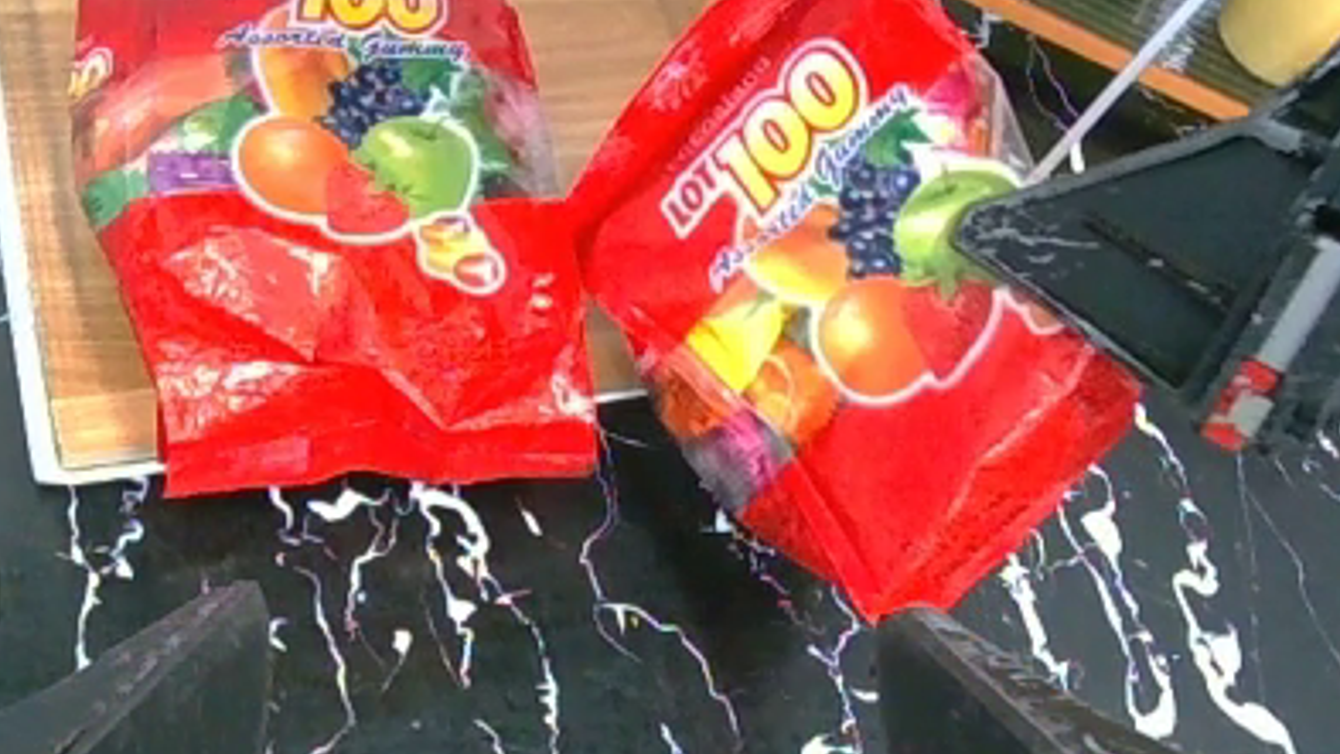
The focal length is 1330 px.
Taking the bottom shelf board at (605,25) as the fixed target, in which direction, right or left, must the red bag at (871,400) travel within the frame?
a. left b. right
a
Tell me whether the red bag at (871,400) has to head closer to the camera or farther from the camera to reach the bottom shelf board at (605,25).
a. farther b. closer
a
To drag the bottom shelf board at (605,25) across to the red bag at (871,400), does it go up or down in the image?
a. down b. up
a
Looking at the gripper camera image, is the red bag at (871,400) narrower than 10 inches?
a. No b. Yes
b
